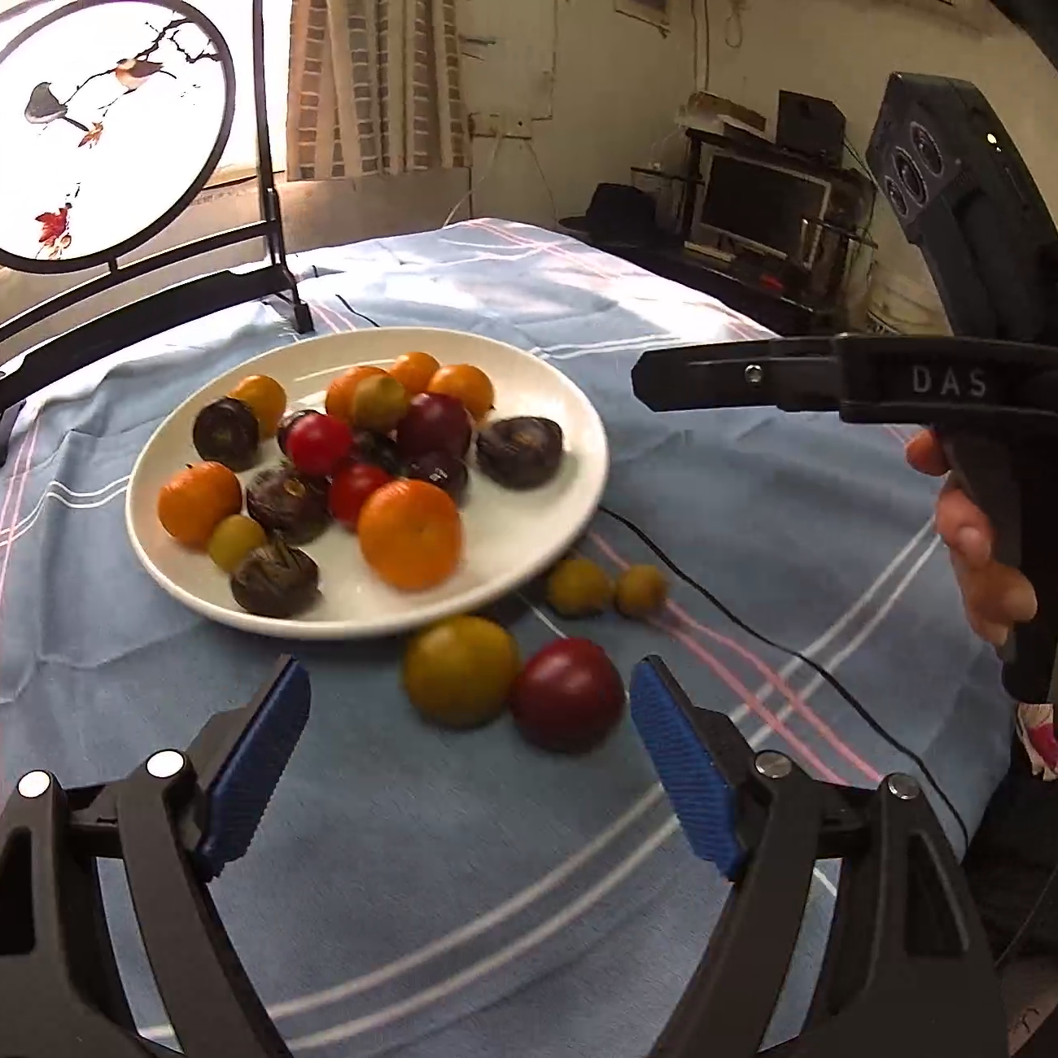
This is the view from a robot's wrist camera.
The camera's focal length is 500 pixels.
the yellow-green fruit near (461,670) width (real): 3.7 centimetres
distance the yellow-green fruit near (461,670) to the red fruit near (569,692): 3.6 centimetres
